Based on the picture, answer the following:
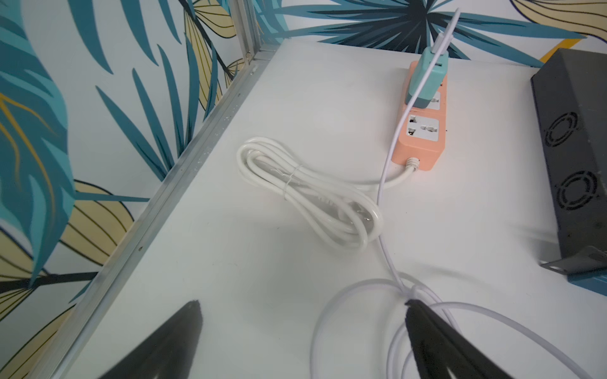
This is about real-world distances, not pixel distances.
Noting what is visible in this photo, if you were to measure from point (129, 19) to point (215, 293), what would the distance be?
29.9cm

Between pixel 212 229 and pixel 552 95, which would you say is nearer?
pixel 212 229

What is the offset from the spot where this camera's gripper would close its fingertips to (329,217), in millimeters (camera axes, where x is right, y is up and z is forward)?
(26, 23, 114)

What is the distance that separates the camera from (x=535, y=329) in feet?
0.56

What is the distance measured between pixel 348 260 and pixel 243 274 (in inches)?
4.02

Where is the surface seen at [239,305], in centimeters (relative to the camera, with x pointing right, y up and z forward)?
(-5.8, -10.0, 19.1)

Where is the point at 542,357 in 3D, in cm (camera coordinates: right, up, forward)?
(18.3, -12.2, 16.2)

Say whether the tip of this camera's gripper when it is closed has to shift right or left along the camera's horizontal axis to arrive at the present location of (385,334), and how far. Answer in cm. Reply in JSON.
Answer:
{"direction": "right", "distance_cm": 6.8}

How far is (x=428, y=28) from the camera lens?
1.091ft

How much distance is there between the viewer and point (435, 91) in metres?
0.23

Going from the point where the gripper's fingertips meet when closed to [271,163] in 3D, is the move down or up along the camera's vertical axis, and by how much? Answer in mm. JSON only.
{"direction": "up", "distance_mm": 77}

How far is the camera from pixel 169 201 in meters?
0.28

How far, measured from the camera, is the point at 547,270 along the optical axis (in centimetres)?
19.0

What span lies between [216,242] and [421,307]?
0.20m

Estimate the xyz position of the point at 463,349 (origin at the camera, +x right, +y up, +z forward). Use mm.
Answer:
(50, -47, 65)

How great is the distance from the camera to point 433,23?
0.33 meters

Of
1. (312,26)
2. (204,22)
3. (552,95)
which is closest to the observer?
(552,95)

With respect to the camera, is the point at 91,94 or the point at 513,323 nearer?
the point at 513,323

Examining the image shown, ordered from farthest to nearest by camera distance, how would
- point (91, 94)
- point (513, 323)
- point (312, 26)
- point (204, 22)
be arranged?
point (312, 26), point (204, 22), point (91, 94), point (513, 323)

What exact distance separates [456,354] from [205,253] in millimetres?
214

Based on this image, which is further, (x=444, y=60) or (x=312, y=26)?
(x=312, y=26)

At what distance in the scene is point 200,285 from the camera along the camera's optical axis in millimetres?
202

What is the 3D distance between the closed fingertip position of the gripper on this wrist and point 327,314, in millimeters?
105

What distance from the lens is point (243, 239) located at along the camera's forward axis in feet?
0.73

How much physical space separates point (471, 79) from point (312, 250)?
1.161ft

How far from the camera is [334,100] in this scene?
0.32 metres

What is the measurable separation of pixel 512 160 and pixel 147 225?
45.4 cm
